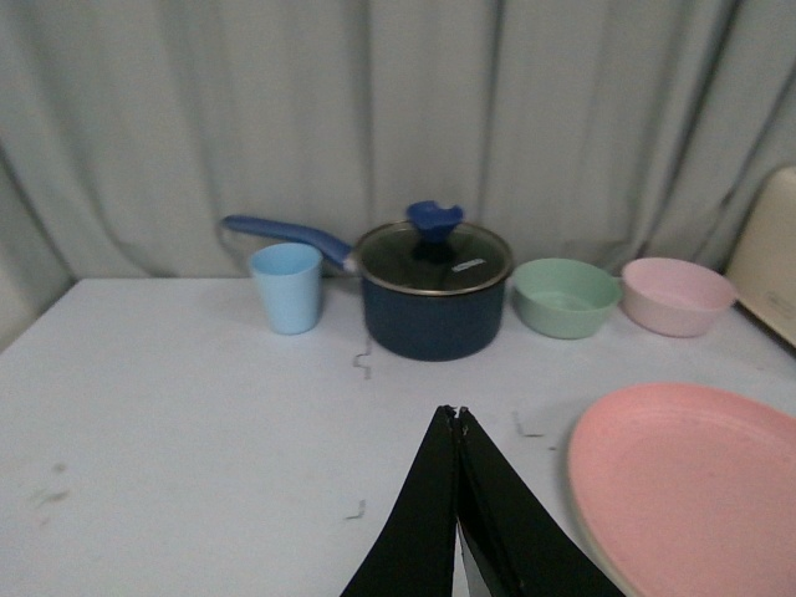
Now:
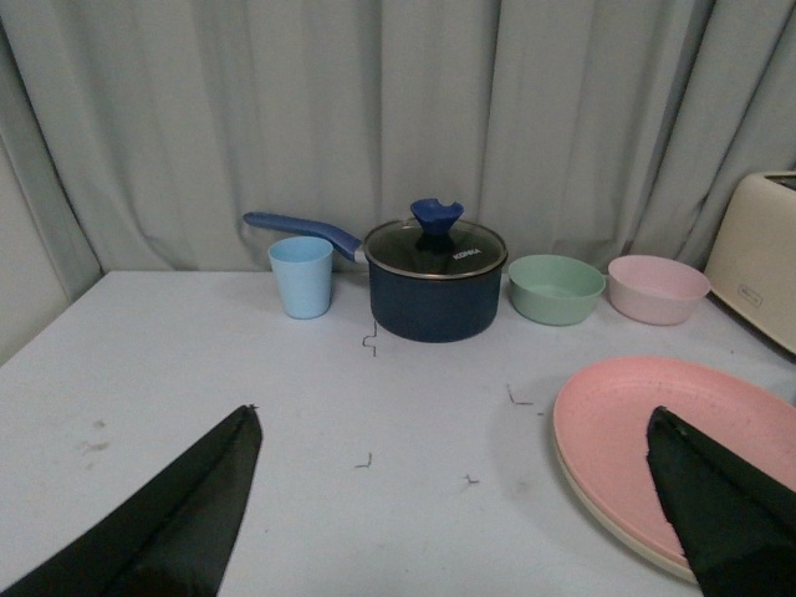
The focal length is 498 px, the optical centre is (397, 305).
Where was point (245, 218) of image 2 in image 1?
[225, 222]
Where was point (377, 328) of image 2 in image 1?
[371, 345]
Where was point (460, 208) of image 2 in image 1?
[460, 212]
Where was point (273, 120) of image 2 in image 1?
[250, 114]
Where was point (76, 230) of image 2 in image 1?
[38, 237]
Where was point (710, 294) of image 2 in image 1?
[735, 303]
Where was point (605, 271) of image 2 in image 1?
[618, 275]
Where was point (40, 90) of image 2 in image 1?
out of view
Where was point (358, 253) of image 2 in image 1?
[349, 261]
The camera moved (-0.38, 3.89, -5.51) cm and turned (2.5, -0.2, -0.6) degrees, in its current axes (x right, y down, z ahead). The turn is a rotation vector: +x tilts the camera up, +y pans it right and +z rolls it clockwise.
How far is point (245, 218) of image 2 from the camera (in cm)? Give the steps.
Match in image 1: (225, 222)
Lens distortion: small
Corrected for the turn = (225, 222) rotated by (-2.5, 0.2, 0.6) degrees = (229, 243)
Parallax in y = 243 − 218 = 25 px
Pixels from centre = 243 − 305 = -62 px
Depth = (focal length × move down − pixels from centre × move ahead) / parallax = (498 × 3.89 − (-62) × (-5.51)) / 25 = (1937.22 − 341.62) / 25 = 1595.6 / 25 = 63.8 cm
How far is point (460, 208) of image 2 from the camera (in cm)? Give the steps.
Match in image 1: (460, 212)
Lens distortion: small
Corrected for the turn = (460, 212) rotated by (-2.5, 0.2, 0.6) degrees = (462, 235)
Parallax in y = 235 − 208 = 27 px
Pixels from centre = 235 − 305 = -70 px
Depth = (focal length × move down − pixels from centre × move ahead) / parallax = (498 × 3.89 − (-70) × (-5.51)) / 27 = (1937.22 − 385.7) / 27 = 1551.52 / 27 = 57.5 cm
